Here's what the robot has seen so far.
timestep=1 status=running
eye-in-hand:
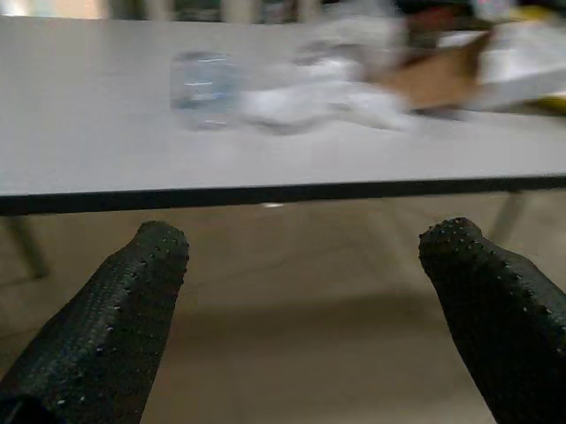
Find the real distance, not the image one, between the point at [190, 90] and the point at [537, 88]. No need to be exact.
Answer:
35 centimeters.
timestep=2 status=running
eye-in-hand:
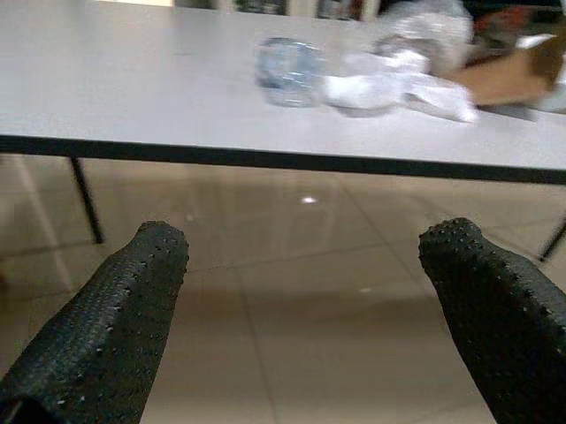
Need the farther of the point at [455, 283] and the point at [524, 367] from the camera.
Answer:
The point at [455, 283].
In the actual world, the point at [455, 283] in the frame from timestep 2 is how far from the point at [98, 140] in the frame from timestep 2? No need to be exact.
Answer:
26 centimeters.
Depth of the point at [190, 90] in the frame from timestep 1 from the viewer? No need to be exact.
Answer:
31 centimeters.
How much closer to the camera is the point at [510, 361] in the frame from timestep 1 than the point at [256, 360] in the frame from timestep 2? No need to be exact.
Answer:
78 centimeters.
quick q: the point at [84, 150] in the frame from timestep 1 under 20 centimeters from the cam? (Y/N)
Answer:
N.
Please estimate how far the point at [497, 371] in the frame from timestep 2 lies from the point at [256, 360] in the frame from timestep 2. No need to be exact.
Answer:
85 centimeters.
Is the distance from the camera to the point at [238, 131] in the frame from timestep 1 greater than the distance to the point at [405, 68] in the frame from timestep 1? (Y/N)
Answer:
N.
